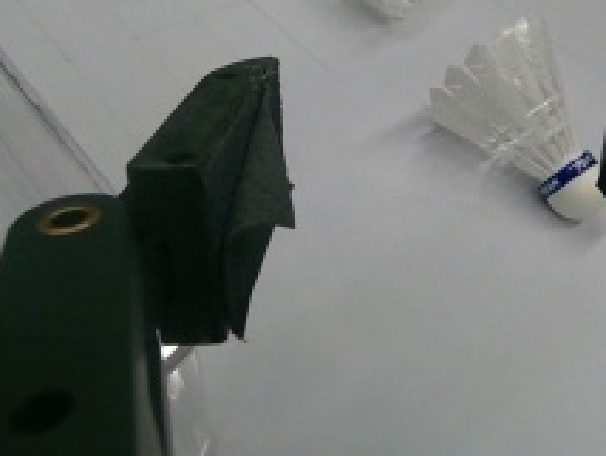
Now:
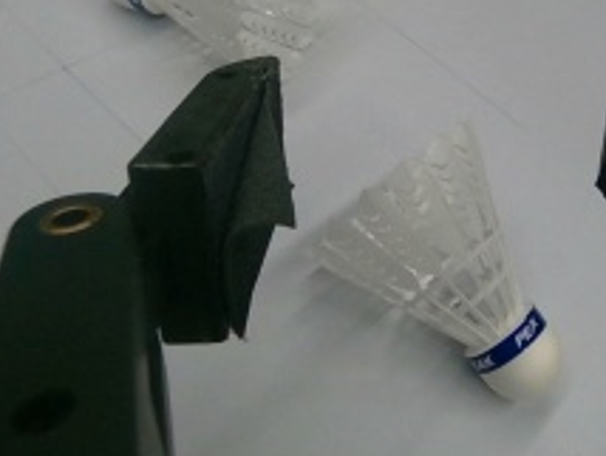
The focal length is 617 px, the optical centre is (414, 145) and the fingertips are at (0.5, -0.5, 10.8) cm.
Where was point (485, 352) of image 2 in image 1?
[552, 177]
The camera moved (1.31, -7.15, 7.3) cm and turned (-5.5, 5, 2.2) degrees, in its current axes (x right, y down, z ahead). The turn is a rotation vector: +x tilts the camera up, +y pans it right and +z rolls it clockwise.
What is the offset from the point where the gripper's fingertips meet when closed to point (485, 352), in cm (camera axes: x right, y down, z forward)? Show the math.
Same point in image 1: (552, 177)
Lens distortion: small
Without the rotation = (552, 177) rotated by (5.5, -5, -2.2) degrees = (496, 113)
Parallax in y = 113 - 352 = -239 px
Pixels from centre = 113 - 145 = -32 px
Depth = (focal length * move down - pixels from centre * move ahead) / parallax = (617 * (-7.15) - (-32) * 7.3) / (-239) = (-4411.55 - (-233.6)) / (-239) = -4177.95 / (-239) = 17.5 cm
Right of the camera = (x - centre x) * depth / focal length = (485 - 414) * 17.5 / 617 = 2.0 cm
Down from the camera = (y - centre y) * depth / focal length = (352 - 145) * 17.5 / 617 = 5.9 cm
Offset = (right, down, depth) - fingertips = (2.0, 5.9, 17.5) - (0.5, -0.5, 10.8) = (1.5, 6.4, 6.7) cm
Between the fingers? no
